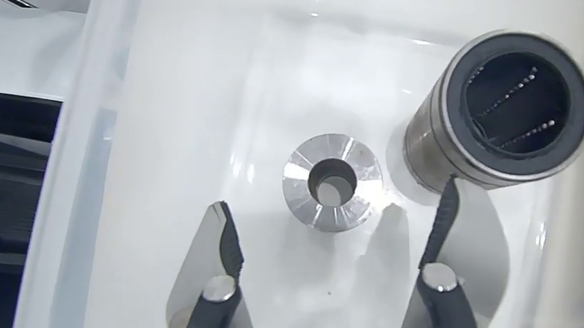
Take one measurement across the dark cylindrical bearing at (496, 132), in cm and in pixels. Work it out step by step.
Actual size ≈ 5.1 cm
Opposite edges: (491, 33), (500, 186)
Size in the image = √((500 - 491)² + (186 - 33)²) = 153 px
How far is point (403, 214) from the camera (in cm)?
17.6
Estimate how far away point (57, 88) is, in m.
0.407
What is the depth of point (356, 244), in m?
0.175
